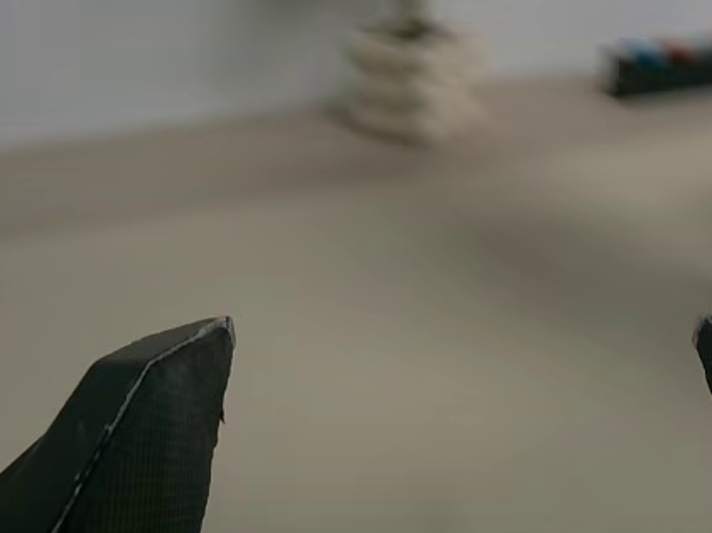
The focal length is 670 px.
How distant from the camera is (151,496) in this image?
0.237 ft

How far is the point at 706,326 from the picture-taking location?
0.097 m

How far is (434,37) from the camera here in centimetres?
55.6

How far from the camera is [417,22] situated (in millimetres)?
561

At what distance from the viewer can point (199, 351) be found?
0.090 metres

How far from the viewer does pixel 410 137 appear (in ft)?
1.830

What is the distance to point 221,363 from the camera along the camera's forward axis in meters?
0.098
